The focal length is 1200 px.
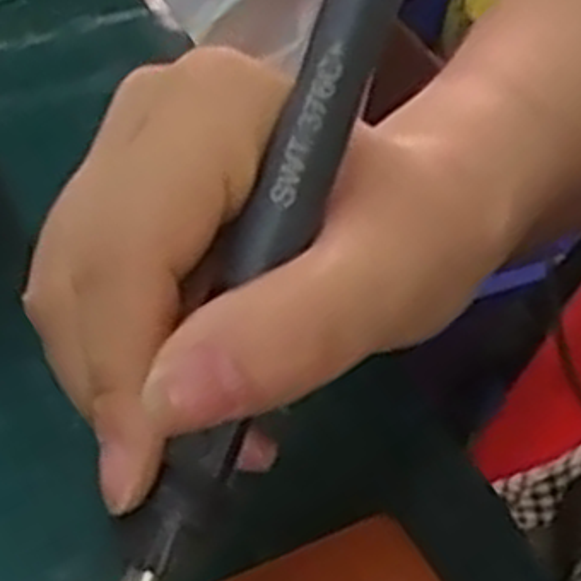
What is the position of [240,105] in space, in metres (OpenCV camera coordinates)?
(-0.009, -0.033, 0.214)

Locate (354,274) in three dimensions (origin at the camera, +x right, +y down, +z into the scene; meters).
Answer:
(0.011, -0.003, 0.206)

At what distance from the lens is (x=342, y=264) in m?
0.206

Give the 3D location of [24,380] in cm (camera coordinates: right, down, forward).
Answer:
(-6.7, 2.3, 29.9)

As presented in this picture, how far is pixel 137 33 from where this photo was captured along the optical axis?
0.399m

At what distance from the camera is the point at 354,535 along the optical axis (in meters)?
0.265

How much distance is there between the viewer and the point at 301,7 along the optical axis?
85.7cm

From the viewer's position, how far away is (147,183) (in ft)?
0.671

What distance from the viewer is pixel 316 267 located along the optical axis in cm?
20.4

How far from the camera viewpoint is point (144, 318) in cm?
19.6

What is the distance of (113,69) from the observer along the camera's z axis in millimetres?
382

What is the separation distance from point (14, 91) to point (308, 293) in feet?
0.656

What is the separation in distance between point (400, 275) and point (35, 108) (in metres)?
0.182

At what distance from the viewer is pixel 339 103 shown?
212 mm
